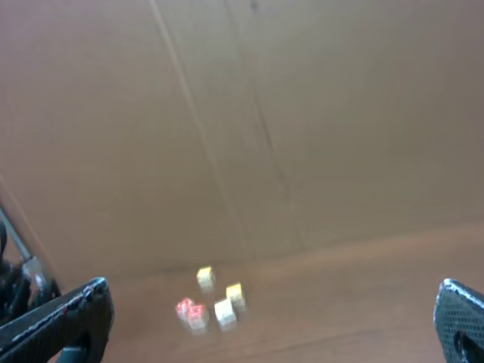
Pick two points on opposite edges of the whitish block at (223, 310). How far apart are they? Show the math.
Actual span ≈ 5.0 cm
Edges: (220, 301), (229, 327)
Apparent span = sqrt((229 - 220)^2 + (327 - 301)^2) = 28 px
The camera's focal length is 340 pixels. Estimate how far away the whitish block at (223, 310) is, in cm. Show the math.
Distance from the camera = focal length * actual span / apparent span = 340 * 5.0 / 28 = 60.7 cm
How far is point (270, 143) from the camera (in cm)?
70.3
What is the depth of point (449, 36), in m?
0.57
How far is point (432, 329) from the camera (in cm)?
46.8
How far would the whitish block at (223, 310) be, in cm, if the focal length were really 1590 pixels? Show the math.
Distance from the camera = focal length * actual span / apparent span = 1590 * 5.0 / 28 = 283.9 cm
